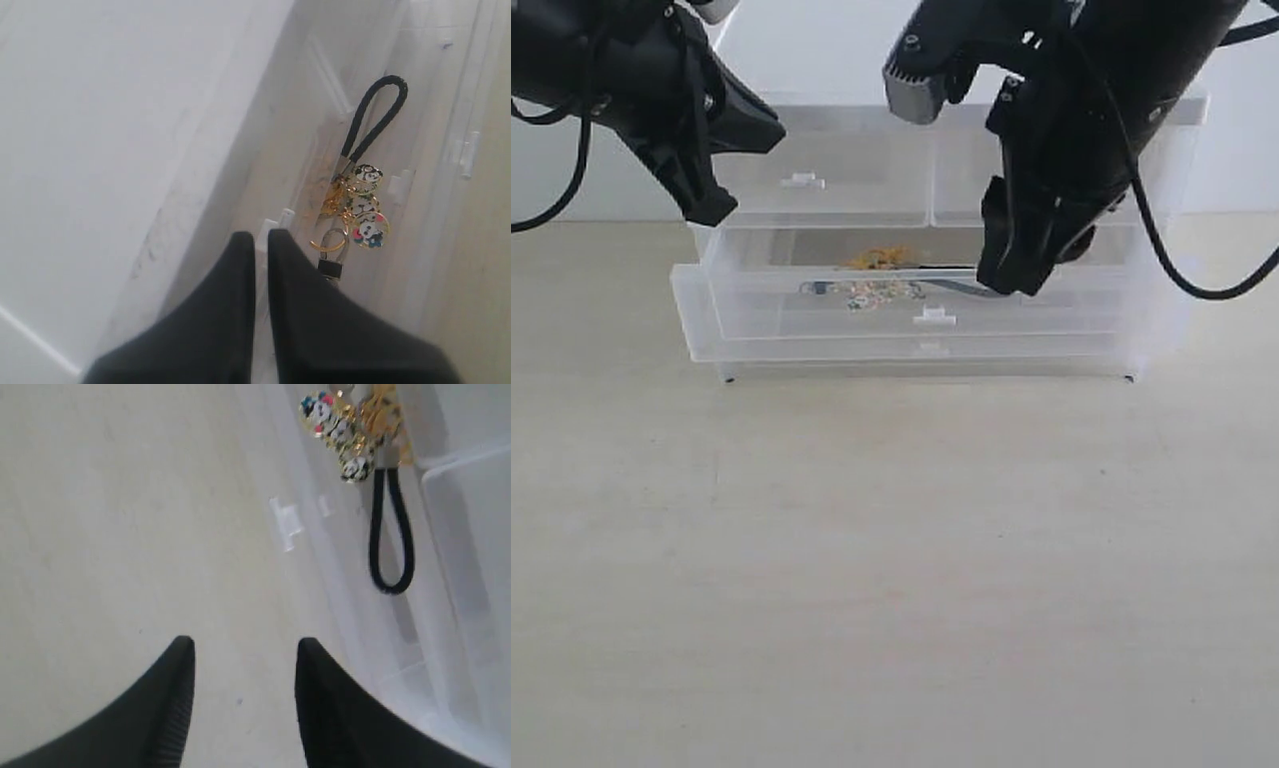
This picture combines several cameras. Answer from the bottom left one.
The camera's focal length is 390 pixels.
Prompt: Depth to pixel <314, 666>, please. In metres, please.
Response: 0.097 metres.

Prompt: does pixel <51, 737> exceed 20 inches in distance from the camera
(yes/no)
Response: No.

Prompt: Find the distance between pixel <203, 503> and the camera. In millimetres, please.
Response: 306 millimetres.

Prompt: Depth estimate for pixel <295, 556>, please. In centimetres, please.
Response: 32.1 centimetres.

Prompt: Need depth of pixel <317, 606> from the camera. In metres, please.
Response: 0.325 metres.

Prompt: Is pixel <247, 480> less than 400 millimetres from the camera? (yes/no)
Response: Yes.

